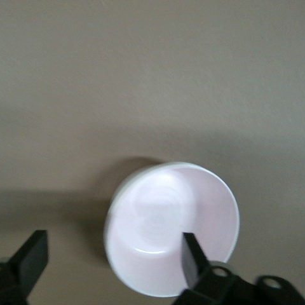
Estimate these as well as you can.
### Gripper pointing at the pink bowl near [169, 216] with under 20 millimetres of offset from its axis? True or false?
false

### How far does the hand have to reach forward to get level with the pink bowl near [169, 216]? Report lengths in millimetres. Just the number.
70

